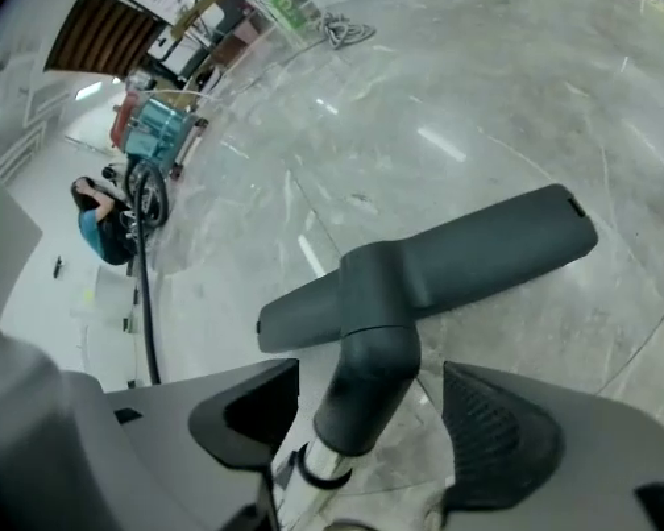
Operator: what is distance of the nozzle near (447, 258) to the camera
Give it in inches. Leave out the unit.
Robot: 3.6
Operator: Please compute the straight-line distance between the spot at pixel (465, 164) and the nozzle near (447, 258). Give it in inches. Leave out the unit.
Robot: 3.6
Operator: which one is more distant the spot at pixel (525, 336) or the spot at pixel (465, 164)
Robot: spot at pixel (465, 164)
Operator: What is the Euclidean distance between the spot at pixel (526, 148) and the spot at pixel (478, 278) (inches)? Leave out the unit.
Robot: 4.6
